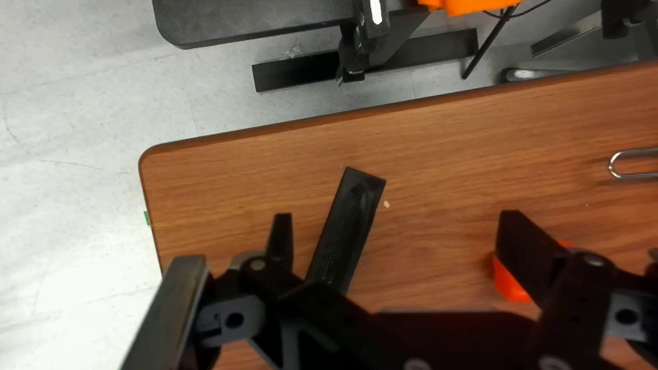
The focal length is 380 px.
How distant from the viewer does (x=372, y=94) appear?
3.344ft

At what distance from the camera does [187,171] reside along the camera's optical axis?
0.966ft

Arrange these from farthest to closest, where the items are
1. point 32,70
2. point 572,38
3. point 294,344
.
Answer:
point 32,70, point 572,38, point 294,344

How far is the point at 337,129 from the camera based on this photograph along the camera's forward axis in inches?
11.65

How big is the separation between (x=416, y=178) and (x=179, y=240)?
195 mm

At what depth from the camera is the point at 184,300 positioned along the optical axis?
0.317 feet

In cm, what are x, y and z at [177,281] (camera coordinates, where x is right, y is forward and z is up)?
(-4.2, 10.4, -2.7)

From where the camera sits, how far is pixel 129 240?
3.383ft

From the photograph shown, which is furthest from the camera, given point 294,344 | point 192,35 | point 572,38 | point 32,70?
point 32,70

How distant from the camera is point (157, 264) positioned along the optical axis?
3.419ft

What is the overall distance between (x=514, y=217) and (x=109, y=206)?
109.3cm

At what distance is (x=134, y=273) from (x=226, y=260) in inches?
34.90

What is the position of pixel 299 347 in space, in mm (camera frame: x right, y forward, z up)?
(-7, 96, -41)

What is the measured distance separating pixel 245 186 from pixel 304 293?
0.21 meters

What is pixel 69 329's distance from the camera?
3.454 feet

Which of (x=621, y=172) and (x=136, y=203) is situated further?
(x=136, y=203)

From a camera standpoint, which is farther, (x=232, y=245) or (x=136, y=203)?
(x=136, y=203)

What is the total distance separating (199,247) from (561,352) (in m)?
0.27

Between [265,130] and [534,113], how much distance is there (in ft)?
0.71

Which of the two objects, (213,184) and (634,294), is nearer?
(634,294)

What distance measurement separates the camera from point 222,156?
11.58 inches

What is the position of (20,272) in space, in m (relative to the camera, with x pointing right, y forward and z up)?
(-0.835, 1.025, -0.236)

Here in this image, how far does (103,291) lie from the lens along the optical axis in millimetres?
1044
